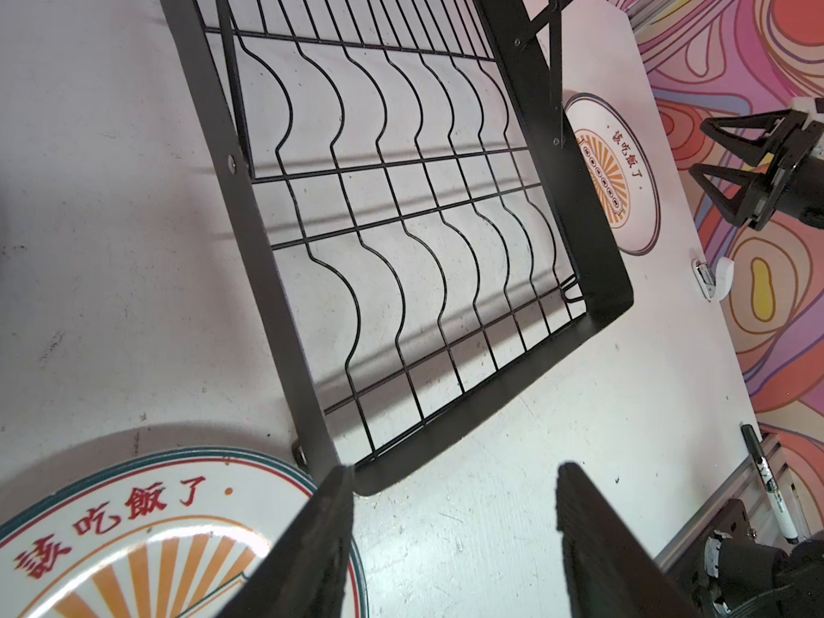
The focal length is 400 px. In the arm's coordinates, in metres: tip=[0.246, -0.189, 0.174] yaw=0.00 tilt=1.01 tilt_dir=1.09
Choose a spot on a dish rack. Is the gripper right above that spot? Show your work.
Dish rack: pixel (434, 264)
Where the gripper would land: (278, 462)
Offset right in the image ≈ 0.090 m
Offset up in the image ≈ 0.122 m
Image right, in the arm's axes = (cos(yaw), sin(yaw)) = (cos(0.00), sin(0.00)) = (1.000, 0.000)
Image up, in the arm's axes = (-sin(yaw), cos(yaw)) = (0.000, 1.000)
Move = offset right × image right + offset up × image up = 0.090 × (1.000, 0.000) + 0.122 × (0.000, 1.000) = (0.090, 0.122) m
New position = tip + move = (0.246, -0.189) + (0.090, 0.122) = (0.336, -0.067) m
Length of the move = √(0.090² + 0.122²) = 0.152 m
Lined up (within 0.02 m)? 0.152 ≥ 0.02, so no
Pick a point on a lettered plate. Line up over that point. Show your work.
Lettered plate: pixel (149, 541)
Where the gripper would land: (278, 462)
Offset right in the image ≈ -0.047 m
Offset up in the image ≈ -0.028 m
Image right, in the arm's axes = (cos(yaw), sin(yaw)) = (cos(0.00), sin(0.00)) = (1.000, 0.000)
Image up, in the arm's axes = (-sin(yaw), cos(yaw)) = (0.000, 1.000)
Move = offset right × image right + offset up × image up = -0.047 × (1.000, 0.000) + (-0.028) × (0.000, 1.000) = (-0.047, -0.028) m
New position = tip + move = (0.246, -0.189) + (-0.047, -0.028) = (0.199, -0.217) m
Length of the move = √((-0.047)² + (-0.028)²) = 0.055 m
Lined up to begin with (within 0.02 m)? 0.055 ≥ 0.02, so no
